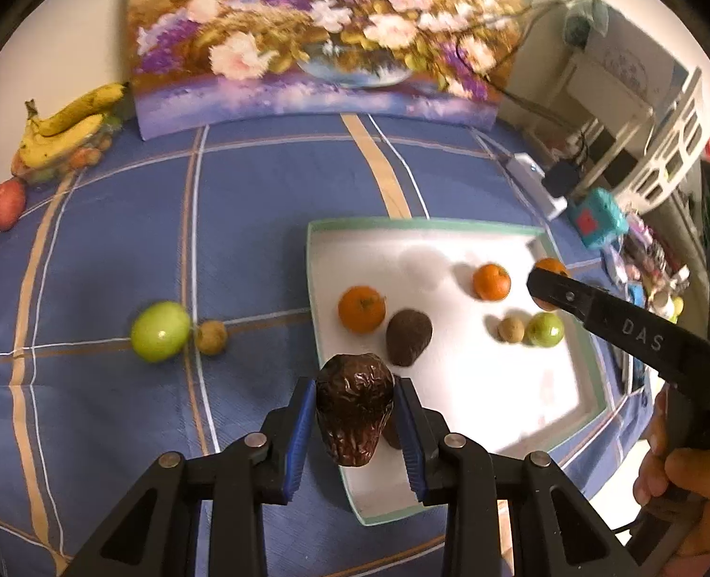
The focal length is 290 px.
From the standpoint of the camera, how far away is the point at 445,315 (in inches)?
9.87

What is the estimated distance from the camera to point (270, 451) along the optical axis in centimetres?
7.0

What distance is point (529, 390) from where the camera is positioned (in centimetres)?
23.3

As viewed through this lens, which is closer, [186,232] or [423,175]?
[186,232]

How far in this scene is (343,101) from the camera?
0.36 m

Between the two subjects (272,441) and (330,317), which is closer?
(272,441)

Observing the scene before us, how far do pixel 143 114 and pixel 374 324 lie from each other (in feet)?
1.32

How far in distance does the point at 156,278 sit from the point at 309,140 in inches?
9.38

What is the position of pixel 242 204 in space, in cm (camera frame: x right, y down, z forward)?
(-11.0, -8.3, 26.2)

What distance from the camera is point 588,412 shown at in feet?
0.76

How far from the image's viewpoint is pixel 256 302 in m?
0.22

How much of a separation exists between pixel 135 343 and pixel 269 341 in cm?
10.3

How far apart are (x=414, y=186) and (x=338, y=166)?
0.09m

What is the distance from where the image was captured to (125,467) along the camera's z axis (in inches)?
5.39

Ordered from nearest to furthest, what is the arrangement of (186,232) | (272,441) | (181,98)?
(272,441) → (186,232) → (181,98)

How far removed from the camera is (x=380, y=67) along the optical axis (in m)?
0.33

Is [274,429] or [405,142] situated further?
[405,142]

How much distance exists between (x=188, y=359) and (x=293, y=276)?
0.11 meters

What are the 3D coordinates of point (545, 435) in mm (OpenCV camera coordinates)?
(190, 140, 215)

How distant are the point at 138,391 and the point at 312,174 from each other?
0.879ft

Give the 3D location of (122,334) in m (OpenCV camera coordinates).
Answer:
(-0.194, 0.035, 0.184)

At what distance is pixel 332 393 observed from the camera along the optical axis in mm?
109

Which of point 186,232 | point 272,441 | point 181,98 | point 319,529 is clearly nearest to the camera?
point 272,441
